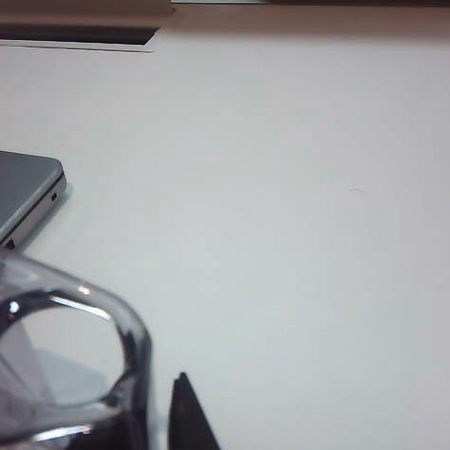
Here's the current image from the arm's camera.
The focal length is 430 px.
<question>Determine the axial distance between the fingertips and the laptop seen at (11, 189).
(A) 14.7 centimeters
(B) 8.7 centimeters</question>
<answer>(A)</answer>
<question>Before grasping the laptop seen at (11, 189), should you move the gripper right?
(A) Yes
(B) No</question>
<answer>(B)</answer>
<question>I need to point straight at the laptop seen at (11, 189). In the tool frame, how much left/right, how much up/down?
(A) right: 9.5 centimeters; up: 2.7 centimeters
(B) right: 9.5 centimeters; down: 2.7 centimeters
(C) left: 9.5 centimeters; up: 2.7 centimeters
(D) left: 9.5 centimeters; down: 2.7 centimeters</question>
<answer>(D)</answer>
